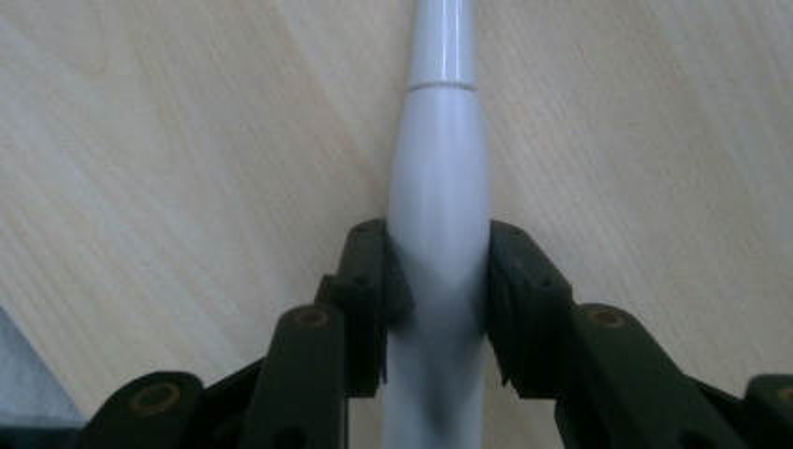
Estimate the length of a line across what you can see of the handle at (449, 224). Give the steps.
Physical size ≈ 2.2 cm
Opposite edges: (387, 223), (488, 225)
Size in the image = sqrt((488 - 387)^2 + (225 - 223)^2) = 101 px
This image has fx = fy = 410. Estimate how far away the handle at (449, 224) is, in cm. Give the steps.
Distance = focal length * physical size / size in the image = 410 * 2.2 / 101 = 8.9 cm
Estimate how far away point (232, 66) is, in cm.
10.8
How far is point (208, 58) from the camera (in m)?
0.108
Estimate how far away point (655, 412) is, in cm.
5.0
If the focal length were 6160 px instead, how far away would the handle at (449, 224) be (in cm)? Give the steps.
Distance = focal length * physical size / size in the image = 6160 * 2.2 / 101 = 134.2 cm
